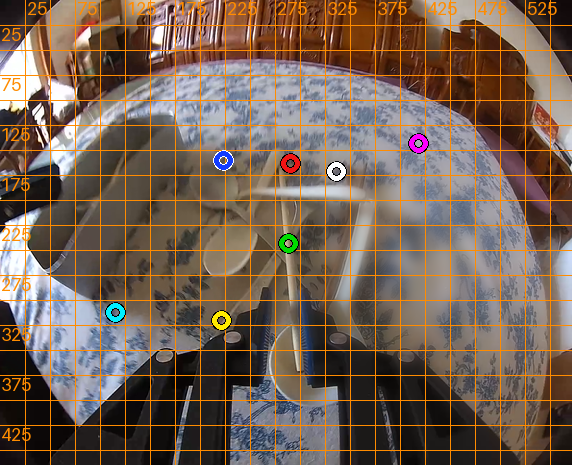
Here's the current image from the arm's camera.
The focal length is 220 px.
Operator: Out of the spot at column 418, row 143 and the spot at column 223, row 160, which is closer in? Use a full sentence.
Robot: Comparing how far the spot at column 418, row 143 and the spot at column 223, row 160 are from the camera, the nearer is the spot at column 223, row 160.
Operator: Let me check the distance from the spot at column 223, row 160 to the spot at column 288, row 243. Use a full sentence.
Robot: The estimated distance from the spot at column 288, row 243 to the spot at column 223, row 160 is 13.4 cm.
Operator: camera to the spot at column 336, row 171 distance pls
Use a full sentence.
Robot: By my estimate, the spot at column 336, row 171 is 21.5 cm from the camera.
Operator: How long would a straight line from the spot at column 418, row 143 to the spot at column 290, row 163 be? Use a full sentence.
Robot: The spot at column 290, row 163 lies at a distance from the spot at column 418, row 143 of about 21.2 cm.
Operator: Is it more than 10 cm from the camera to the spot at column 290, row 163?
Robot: Yes.
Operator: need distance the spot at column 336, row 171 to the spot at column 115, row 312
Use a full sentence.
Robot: The real-world distance between the spot at column 336, row 171 and the spot at column 115, row 312 is approximately 24.6 cm.
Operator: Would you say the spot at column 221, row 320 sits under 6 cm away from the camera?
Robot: No.
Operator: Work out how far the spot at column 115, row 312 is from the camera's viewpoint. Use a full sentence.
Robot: The distance between the lens and the spot at column 115, row 312 is 13.4 cm.
